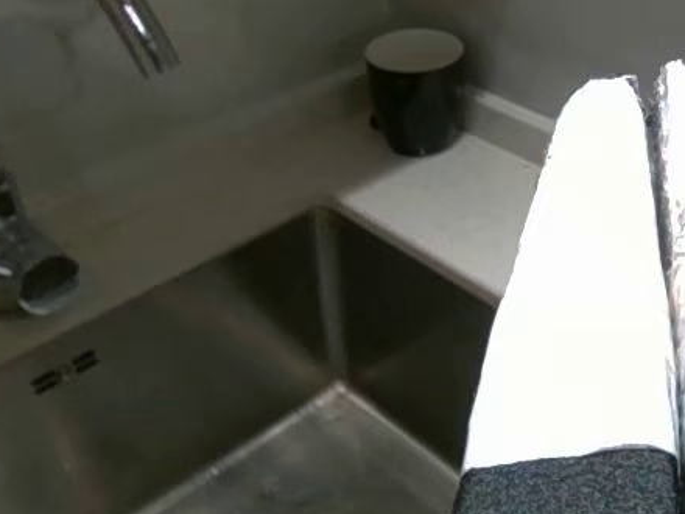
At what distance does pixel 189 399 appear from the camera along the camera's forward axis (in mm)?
922

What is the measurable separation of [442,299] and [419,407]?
5.43 inches

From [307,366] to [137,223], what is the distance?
0.21 m

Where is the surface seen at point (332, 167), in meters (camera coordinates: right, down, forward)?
(-0.006, -0.083, 0.946)

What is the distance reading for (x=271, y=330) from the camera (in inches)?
37.18

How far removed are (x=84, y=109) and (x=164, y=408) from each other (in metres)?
0.26

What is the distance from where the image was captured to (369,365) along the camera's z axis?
977 mm

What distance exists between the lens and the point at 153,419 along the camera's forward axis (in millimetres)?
909

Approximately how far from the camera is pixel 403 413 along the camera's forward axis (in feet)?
3.16

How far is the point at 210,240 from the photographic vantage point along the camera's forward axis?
0.88 meters

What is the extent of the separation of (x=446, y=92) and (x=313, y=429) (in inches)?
13.33

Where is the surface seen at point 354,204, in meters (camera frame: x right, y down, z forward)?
(0.013, -0.047, 0.905)

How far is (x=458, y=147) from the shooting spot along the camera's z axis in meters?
0.96

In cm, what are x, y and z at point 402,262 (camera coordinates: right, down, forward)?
(5.3, 0.4, 86.5)

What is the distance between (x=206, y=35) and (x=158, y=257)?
7.85 inches

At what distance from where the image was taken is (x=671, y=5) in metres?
0.73

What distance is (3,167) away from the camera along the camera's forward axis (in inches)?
31.46
